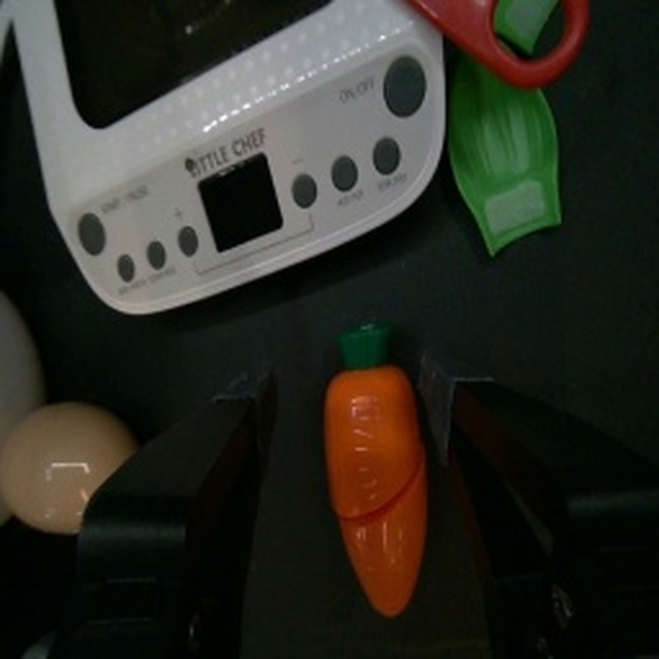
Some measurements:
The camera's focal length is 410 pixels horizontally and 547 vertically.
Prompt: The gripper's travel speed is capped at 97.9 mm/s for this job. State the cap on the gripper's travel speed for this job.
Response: The gripper's travel speed is capped at 97.9 mm/s.

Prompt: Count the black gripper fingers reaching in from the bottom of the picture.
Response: Two fingers

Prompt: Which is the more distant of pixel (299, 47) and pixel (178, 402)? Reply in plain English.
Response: My answer is pixel (178, 402).

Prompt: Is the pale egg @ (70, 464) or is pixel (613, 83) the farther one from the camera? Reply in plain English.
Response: The pale egg @ (70, 464), by depth.

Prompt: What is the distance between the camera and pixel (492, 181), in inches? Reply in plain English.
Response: About 5.7 inches from the camera.

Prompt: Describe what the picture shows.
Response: A gripper is over a dark surface with an orange toy carrot between its fingers, near a white Little Chef toy appliance, a tan egg-shaped object, a green leaf-like piece and a red looped handle.

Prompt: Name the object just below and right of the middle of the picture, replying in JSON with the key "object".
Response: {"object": "toy carrot"}

